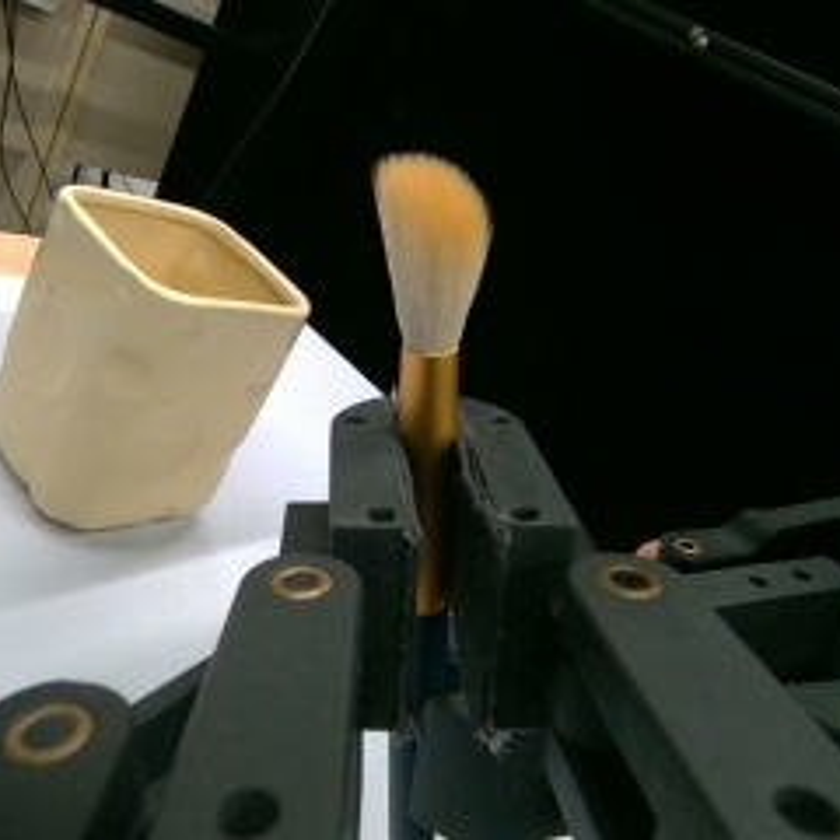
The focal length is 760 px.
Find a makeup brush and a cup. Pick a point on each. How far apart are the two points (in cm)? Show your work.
Makeup brush: pixel (432, 208), depth ≈ 9.5 cm
Cup: pixel (159, 316), depth ≈ 24.1 cm
Difference in the image plane ≈ 7.0 cm
Depth difference = 24.1 − 9.5 = 14.6 cm
Distance = √(difference in the image plane² + depth difference²) = √(7.0² + 14.6²) = 16.2 cm
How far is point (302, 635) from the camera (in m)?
0.064
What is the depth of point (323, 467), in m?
0.418
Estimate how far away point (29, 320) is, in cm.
27.5
